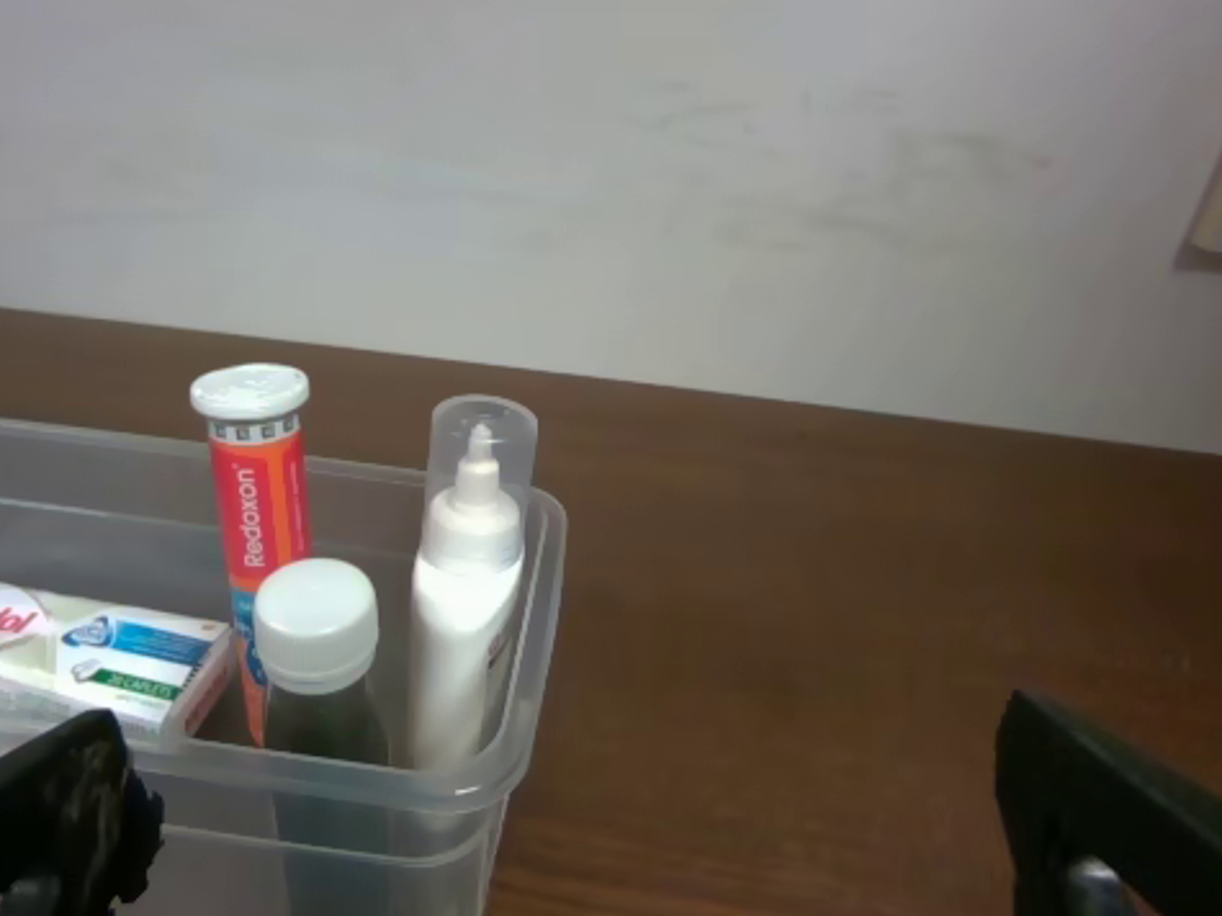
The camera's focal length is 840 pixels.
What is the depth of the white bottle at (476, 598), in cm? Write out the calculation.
Real size ≈ 2.9 cm
Opposite edges: (412, 591), (512, 602)
Size in the image = sqrt((512 - 412)^2 + (602 - 591)^2) = 101 px
Depth = focal length * real size / size in the image = 840 * 2.9 / 101 = 24.1 cm
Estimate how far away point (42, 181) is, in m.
0.629
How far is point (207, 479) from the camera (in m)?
0.302
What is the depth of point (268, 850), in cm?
20.2
